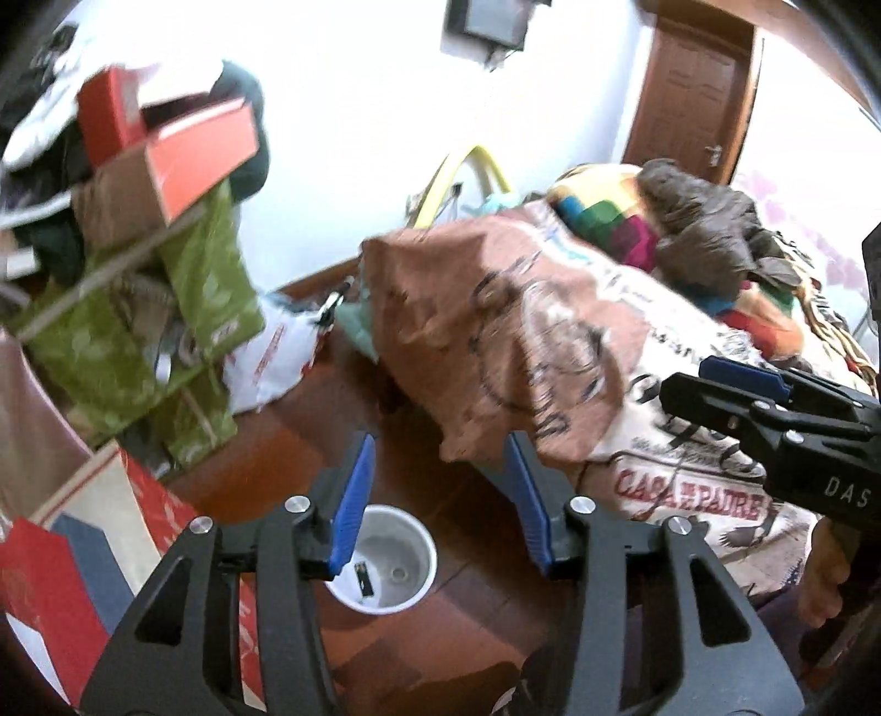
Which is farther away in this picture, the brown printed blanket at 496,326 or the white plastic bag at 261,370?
the white plastic bag
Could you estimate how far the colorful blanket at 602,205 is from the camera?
The colorful blanket at 602,205 sits about 30.9 inches away.
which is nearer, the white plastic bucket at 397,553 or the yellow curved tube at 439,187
The white plastic bucket.
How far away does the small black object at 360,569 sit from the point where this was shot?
Around 22.5 inches.
